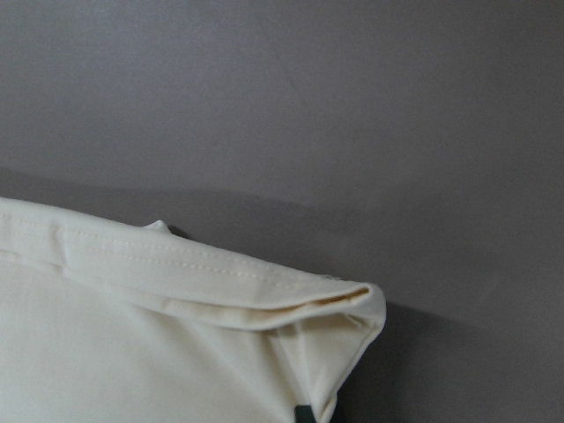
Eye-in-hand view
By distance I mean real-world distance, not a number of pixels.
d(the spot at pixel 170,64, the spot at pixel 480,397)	8.1 inches
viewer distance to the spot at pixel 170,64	7.7 inches
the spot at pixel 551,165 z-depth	6.3 inches
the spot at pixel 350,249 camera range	7.2 inches
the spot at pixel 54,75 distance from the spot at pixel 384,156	6.8 inches
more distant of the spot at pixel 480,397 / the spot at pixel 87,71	the spot at pixel 87,71
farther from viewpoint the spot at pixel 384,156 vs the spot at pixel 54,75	the spot at pixel 54,75
